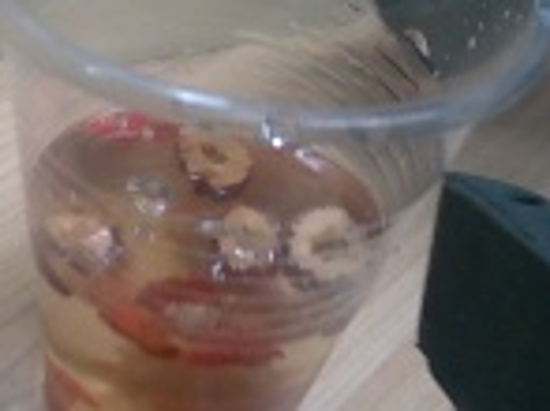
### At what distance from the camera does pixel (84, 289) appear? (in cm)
10.6

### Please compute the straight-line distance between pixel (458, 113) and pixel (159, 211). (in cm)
3.4

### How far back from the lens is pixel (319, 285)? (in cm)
10.6

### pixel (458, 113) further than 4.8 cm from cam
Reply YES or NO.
YES

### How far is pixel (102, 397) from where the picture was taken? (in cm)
12.3

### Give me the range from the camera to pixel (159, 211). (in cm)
9.3

